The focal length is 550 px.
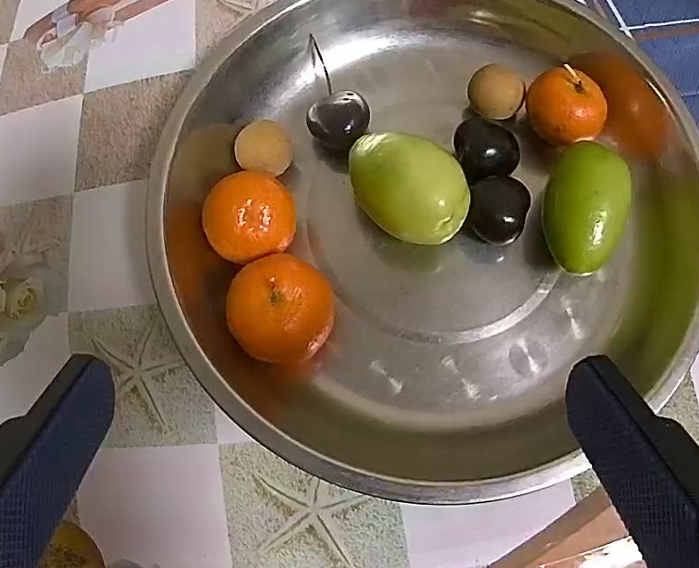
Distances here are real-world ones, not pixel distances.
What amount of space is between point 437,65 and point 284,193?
105 millimetres

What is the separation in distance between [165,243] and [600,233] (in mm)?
166

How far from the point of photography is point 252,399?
0.605 feet

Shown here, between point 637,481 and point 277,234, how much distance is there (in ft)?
0.520

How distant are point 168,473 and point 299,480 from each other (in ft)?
0.175

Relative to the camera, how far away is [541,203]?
0.751ft

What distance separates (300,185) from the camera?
237mm

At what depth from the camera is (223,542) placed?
195 millimetres

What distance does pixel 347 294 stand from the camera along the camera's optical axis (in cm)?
22.3

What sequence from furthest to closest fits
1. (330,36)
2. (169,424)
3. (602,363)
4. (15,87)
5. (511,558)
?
(15,87), (330,36), (169,424), (511,558), (602,363)

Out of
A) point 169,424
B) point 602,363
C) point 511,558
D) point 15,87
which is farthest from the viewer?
point 15,87

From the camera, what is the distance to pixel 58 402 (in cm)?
8.2

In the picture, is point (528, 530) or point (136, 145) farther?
point (136, 145)

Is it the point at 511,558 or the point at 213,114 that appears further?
the point at 213,114

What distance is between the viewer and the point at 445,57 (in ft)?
0.818

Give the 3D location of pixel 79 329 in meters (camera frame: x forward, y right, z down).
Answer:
(0.224, -0.120, 0.023)

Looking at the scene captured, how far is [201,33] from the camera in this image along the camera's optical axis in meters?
0.267

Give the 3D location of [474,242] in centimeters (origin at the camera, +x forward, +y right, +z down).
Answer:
(22.6, 5.3, -1.7)

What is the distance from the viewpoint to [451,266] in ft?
0.736

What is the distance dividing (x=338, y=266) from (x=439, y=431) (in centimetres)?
7.9

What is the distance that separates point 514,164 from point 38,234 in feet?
0.744

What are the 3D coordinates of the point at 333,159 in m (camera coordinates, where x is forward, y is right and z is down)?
(0.239, -0.007, -0.056)

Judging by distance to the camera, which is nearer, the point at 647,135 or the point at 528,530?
the point at 528,530
